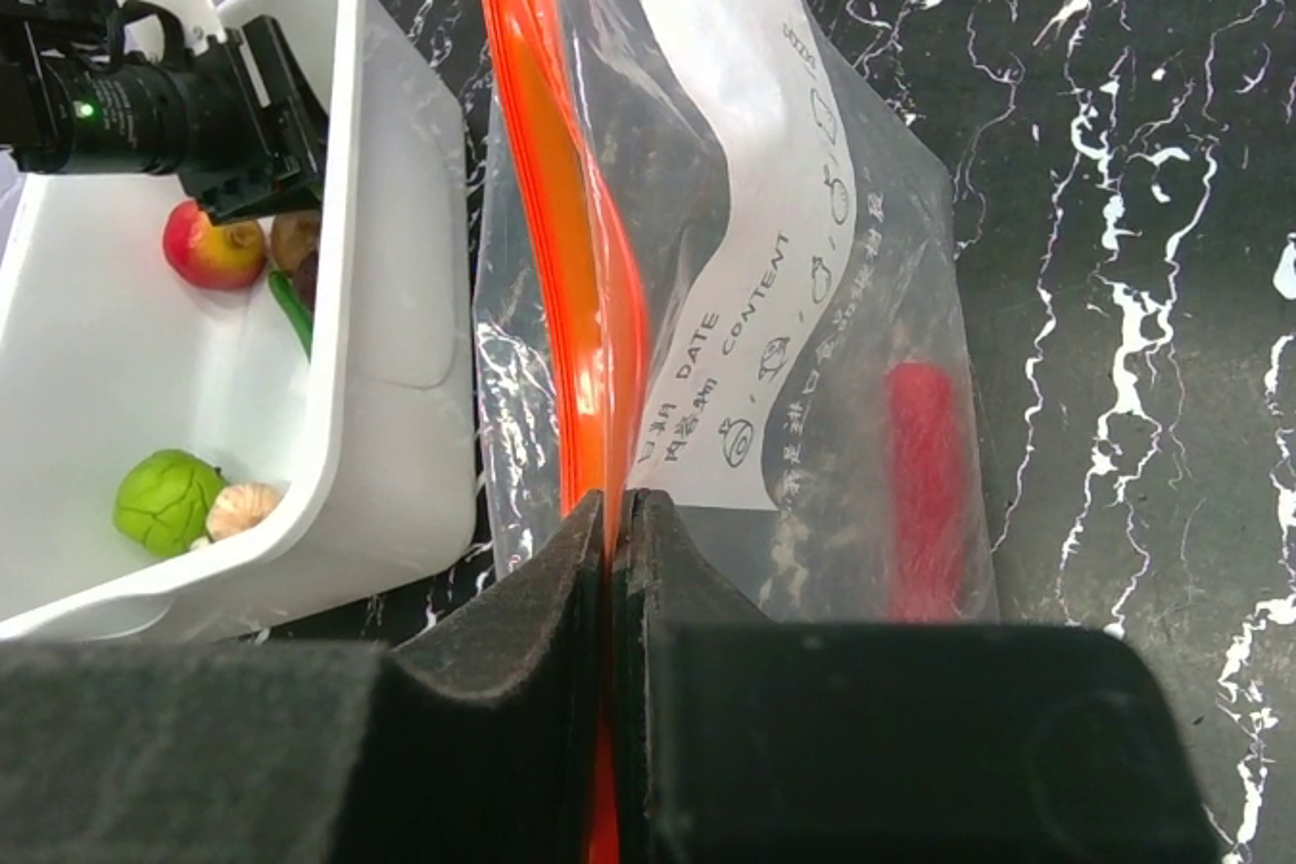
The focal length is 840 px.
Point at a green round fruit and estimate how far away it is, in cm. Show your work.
Pixel: (173, 484)
Edge pixels: (144, 545), (189, 456)
Size in pixels = √((189 − 144)² + (545 − 456)²) = 100 px
True size ≈ 6.2 cm
Distance from the camera = focal length × true size ÷ size in pixels = 840 × 6.2 ÷ 100 = 52.1 cm
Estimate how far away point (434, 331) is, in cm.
47.7
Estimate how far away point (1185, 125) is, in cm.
38.3
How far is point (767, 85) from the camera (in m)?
0.160
